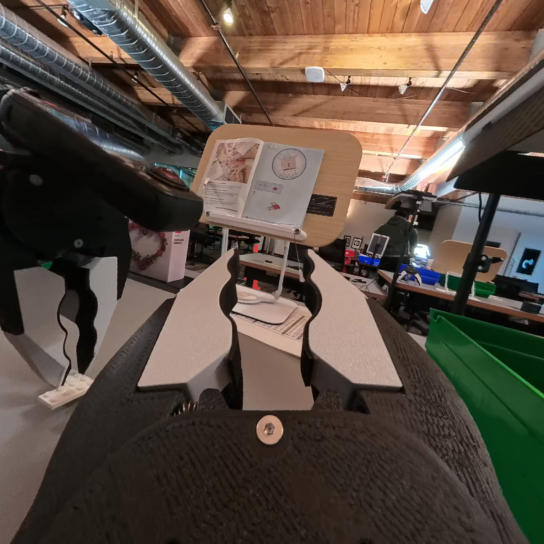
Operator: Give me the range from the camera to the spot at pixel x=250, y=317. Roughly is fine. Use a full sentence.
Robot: In camera coordinates, the spot at pixel x=250, y=317 has a depth of 41 centimetres.
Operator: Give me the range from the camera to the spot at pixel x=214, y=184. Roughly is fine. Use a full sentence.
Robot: In camera coordinates, the spot at pixel x=214, y=184 has a depth of 49 centimetres.
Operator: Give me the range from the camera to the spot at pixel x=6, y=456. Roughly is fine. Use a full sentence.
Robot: In camera coordinates, the spot at pixel x=6, y=456 has a depth of 14 centimetres.
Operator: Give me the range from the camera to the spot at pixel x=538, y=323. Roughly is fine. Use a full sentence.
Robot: In camera coordinates, the spot at pixel x=538, y=323 has a depth of 135 centimetres.
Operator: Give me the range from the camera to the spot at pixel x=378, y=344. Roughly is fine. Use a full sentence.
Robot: In camera coordinates, the spot at pixel x=378, y=344 has a depth of 7 centimetres.
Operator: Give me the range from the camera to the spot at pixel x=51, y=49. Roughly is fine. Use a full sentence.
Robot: In camera coordinates, the spot at pixel x=51, y=49 has a depth of 345 centimetres.
